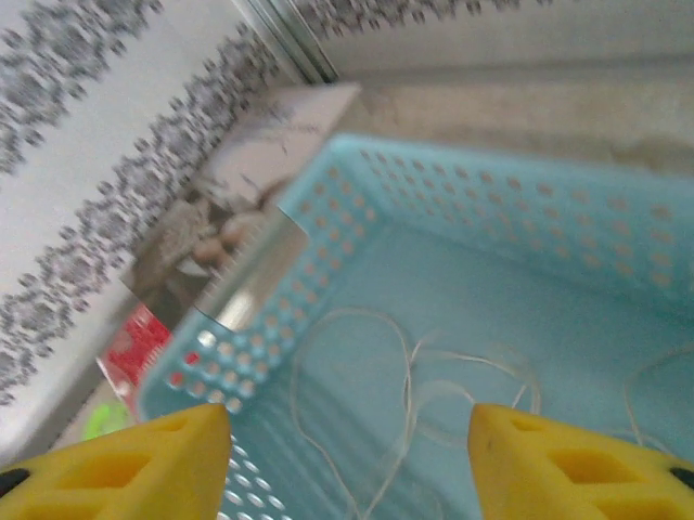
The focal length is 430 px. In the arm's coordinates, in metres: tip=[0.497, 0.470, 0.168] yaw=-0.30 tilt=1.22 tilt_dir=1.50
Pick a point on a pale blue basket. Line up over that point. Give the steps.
Pale blue basket: pixel (509, 206)
Where the gripper would land: below the picture
Error right in the picture ≈ 0.042 m
Error up in the picture ≈ 0.128 m
Picture right, in the arm's axes = (cos(yaw), sin(yaw)) = (cos(-0.30), sin(-0.30)) = (0.955, -0.296)
Picture up, in the arm's axes = (-sin(yaw), cos(yaw)) = (0.296, 0.955)
Move = error right × picture right + error up × picture up = 0.042 × (0.955, -0.296) + 0.128 × (0.296, 0.955) = (0.078, 0.110) m
New position = tip + move = (0.497, 0.470) + (0.078, 0.110) = (0.575, 0.580) m
Length of the move = √(0.078² + 0.110²) = 0.135 m
Already lined up (within 0.02 m)? 0.135 ≥ 0.02, so no
